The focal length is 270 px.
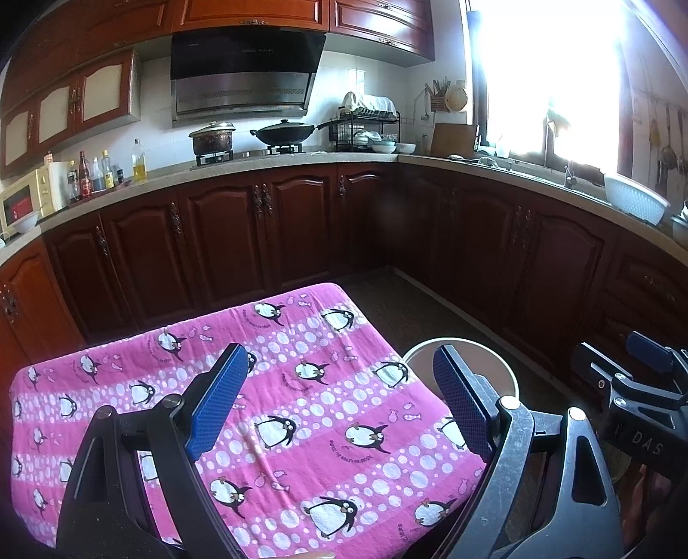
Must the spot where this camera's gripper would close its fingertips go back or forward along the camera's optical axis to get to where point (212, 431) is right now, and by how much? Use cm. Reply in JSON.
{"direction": "back", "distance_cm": 5.5}

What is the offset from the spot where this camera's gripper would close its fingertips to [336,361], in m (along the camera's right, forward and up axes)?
(-0.007, 0.282, -0.095)

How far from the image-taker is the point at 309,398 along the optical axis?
13.93 inches

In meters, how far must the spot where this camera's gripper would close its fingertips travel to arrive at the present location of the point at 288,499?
0.237

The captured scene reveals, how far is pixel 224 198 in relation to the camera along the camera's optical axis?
3.559ft

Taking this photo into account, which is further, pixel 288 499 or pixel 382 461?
pixel 382 461

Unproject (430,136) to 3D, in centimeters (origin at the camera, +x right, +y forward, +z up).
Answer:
(69.5, 175.2, 111.9)

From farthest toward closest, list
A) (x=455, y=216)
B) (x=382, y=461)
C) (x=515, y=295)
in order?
(x=455, y=216), (x=515, y=295), (x=382, y=461)

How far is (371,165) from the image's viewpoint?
1.384m

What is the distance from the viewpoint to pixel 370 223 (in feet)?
5.118

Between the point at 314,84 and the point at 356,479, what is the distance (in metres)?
2.030

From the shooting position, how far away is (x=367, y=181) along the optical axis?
1.419 m

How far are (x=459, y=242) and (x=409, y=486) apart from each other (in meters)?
1.196

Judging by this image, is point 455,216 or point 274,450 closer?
point 274,450

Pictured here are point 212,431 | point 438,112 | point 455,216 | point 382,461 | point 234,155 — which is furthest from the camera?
point 438,112

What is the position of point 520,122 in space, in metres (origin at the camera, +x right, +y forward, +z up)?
(1.150, 1.168, 1.009)

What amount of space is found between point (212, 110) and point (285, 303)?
4.852 feet

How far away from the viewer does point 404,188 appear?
1.453 meters

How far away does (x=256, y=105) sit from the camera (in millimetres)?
1349

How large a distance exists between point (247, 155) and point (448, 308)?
1.366 m

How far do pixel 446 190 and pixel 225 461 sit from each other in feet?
4.393

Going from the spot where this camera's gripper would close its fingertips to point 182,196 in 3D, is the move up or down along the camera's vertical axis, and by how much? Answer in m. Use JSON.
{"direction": "up", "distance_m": 0.406}

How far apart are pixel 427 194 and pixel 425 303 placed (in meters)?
0.619

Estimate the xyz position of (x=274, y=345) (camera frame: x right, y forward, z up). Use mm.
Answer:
(-111, 434, -110)

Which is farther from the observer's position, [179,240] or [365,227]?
[365,227]

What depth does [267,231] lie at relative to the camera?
1266 mm

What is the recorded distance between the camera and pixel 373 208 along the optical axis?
151.8 cm
